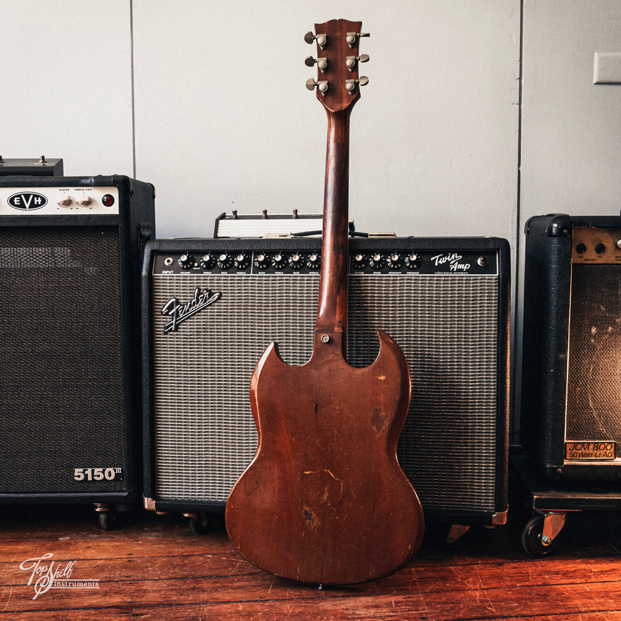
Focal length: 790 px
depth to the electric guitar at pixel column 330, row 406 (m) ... 1.38
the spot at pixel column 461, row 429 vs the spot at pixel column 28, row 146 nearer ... spot at pixel column 461, row 429
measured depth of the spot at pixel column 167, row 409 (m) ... 1.54
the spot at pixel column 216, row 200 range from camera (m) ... 1.91
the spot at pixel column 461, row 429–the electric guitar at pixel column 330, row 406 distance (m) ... 0.28
